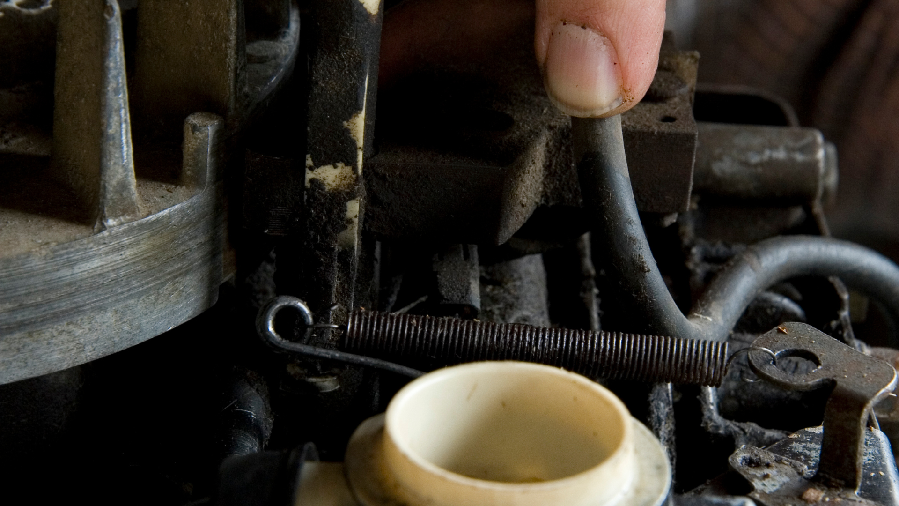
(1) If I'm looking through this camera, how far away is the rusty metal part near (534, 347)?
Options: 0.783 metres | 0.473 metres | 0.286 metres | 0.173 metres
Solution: 0.173 metres
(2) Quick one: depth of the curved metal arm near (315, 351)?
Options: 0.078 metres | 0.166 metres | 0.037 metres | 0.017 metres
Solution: 0.166 metres
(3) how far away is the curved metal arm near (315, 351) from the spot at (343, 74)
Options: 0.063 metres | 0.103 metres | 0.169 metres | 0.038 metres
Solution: 0.038 metres
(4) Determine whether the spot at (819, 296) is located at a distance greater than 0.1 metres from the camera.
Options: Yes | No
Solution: Yes
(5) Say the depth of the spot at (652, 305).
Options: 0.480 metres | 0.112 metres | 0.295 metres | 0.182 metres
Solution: 0.182 metres
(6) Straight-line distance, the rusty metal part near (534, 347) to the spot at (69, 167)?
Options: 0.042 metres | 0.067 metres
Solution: 0.067 metres
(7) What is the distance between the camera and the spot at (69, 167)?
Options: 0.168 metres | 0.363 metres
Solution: 0.168 metres
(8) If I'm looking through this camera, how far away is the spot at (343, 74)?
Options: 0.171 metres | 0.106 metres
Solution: 0.171 metres
